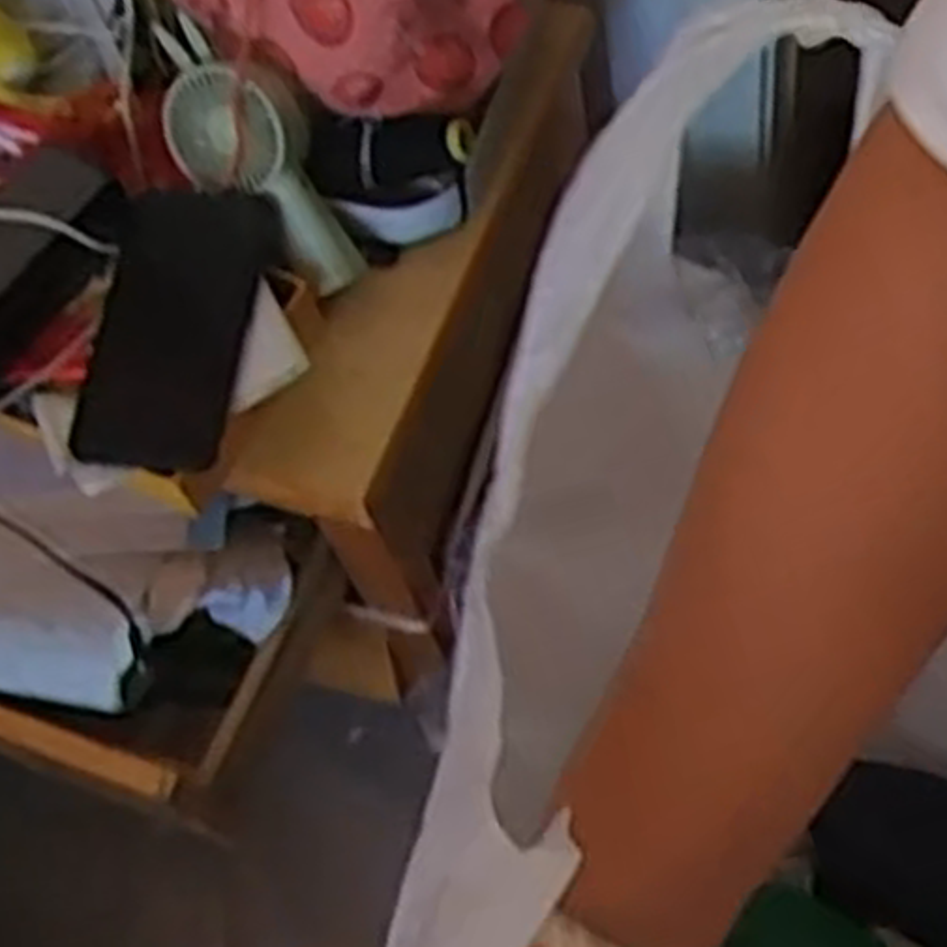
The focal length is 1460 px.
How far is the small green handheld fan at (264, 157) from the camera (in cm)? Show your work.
Endpoints: (164, 95), (365, 271)
Actual span ≈ 15.2 cm
Apparent span = √((365 - 164)² + (271 - 95)²) = 267 px
Distance from the camera = focal length × actual span / apparent span = 1460 × 15.2 / 267 = 83.1 cm
